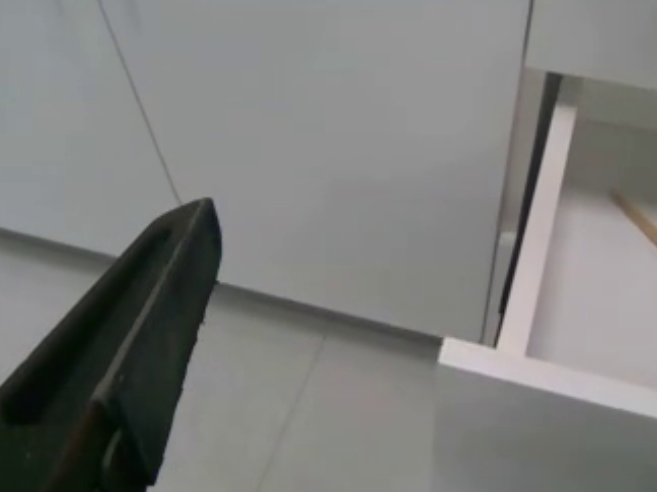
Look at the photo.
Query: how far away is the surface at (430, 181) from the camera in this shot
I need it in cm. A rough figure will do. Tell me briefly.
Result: About 66cm from the camera.
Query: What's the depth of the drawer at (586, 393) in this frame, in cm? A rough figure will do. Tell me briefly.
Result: That's 35cm.
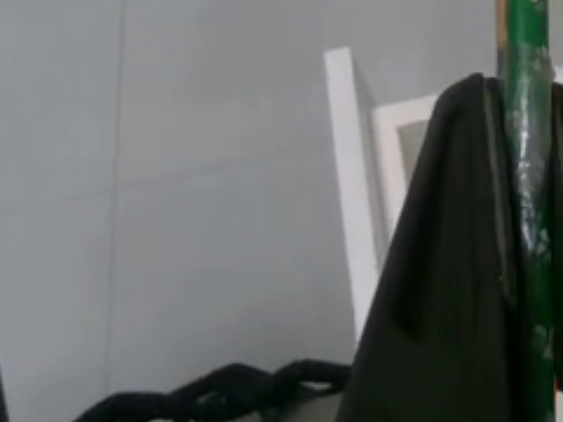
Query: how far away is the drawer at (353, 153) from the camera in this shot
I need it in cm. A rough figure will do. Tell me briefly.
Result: About 50cm from the camera.
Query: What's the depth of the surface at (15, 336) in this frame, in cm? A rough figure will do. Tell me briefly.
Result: That's 124cm.
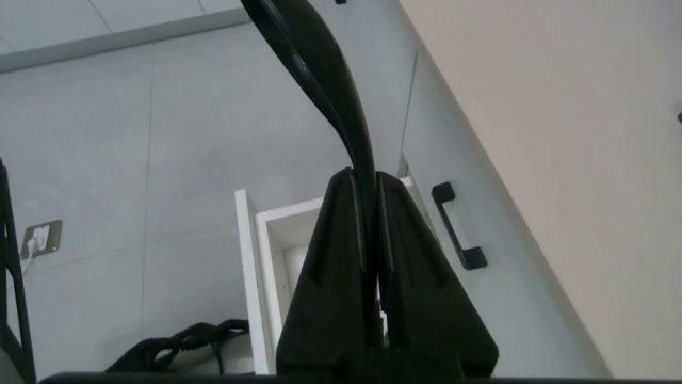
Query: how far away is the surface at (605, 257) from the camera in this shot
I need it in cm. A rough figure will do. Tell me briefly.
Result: About 25cm from the camera.
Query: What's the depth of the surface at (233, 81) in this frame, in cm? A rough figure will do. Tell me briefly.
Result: That's 150cm.
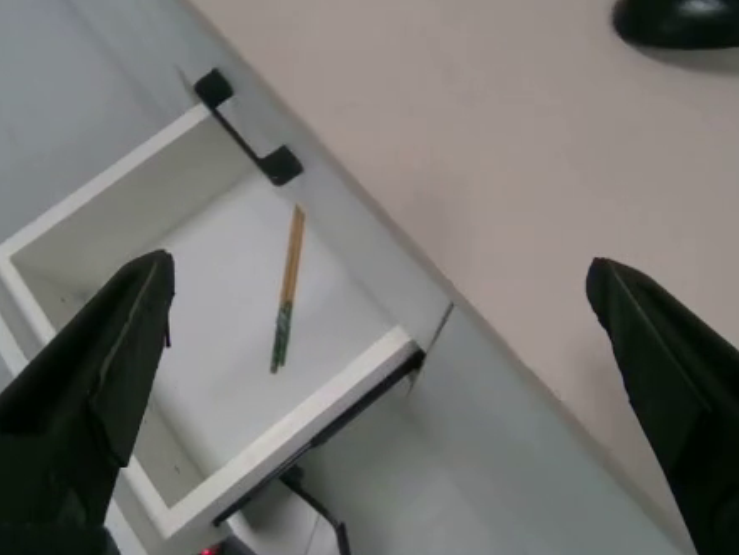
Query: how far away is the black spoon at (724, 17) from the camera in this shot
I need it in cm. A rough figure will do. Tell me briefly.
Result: About 26cm from the camera.
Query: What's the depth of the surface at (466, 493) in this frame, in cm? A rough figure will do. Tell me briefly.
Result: That's 94cm.
